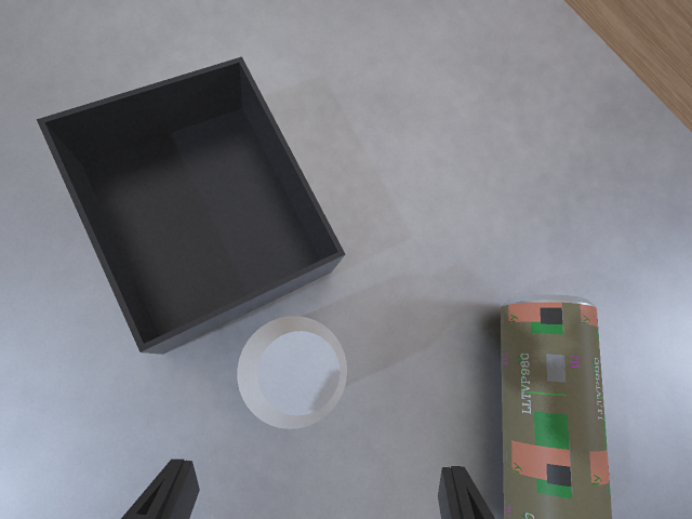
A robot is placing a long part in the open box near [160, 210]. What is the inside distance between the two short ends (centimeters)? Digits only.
11.9
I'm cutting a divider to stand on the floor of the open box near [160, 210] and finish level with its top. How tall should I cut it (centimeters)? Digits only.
4.5
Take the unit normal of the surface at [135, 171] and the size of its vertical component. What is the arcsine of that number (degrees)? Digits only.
90
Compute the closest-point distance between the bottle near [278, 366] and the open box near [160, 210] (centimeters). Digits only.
1.5
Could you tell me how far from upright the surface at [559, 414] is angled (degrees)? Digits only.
63
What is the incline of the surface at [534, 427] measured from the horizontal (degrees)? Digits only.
54
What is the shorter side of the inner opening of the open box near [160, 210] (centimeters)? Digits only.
10.1
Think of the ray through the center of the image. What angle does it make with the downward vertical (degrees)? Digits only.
17
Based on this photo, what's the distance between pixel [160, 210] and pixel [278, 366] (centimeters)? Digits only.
14.6
